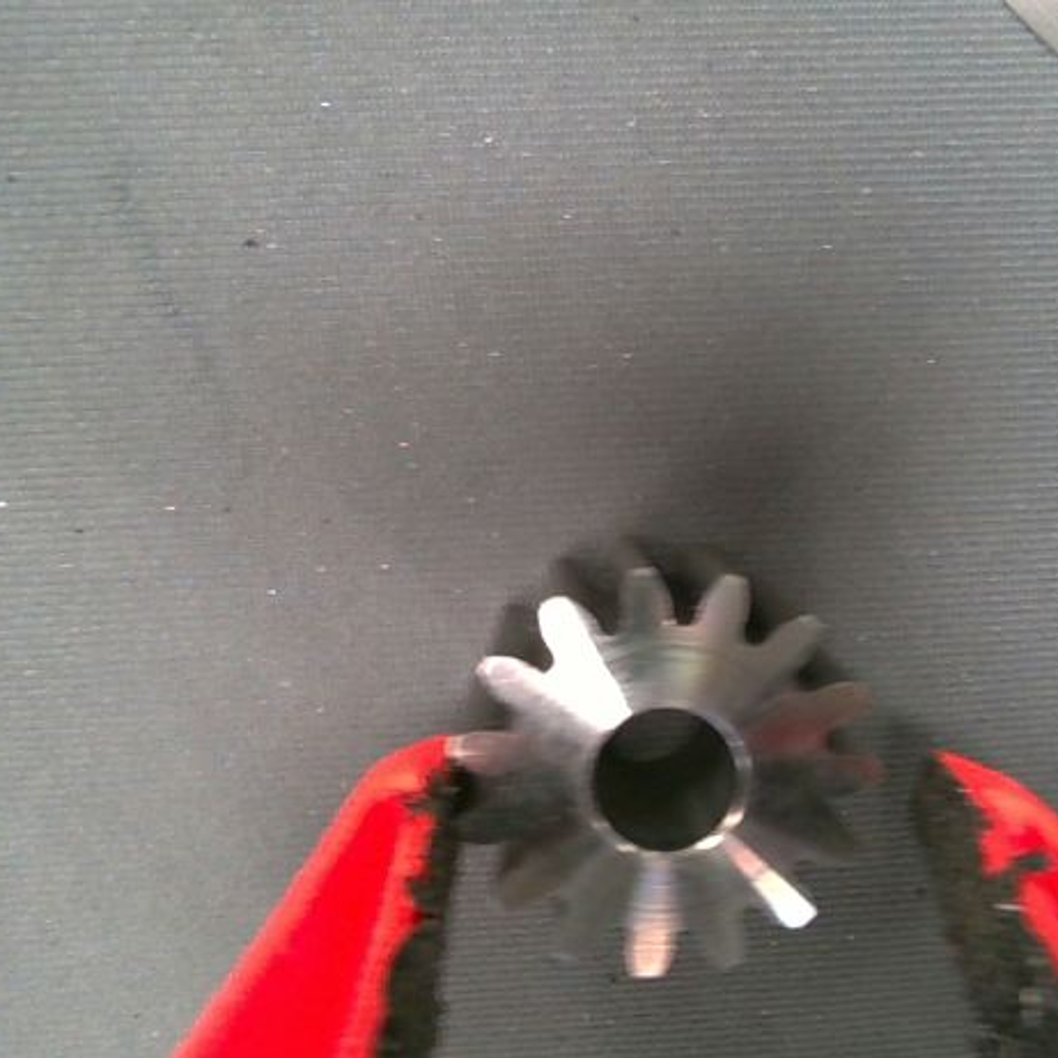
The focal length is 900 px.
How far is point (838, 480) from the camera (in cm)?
10.9
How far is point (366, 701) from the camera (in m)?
0.109
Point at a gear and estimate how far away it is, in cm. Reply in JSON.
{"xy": [671, 747], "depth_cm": 8.9}
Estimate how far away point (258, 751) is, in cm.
10.9
